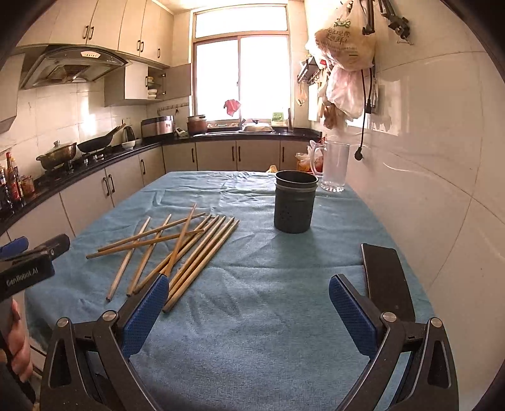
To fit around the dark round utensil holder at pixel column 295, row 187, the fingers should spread 0.070 meters.
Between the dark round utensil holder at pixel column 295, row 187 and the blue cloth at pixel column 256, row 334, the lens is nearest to the blue cloth.
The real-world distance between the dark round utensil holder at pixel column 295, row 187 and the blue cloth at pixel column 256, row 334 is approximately 0.232 meters.
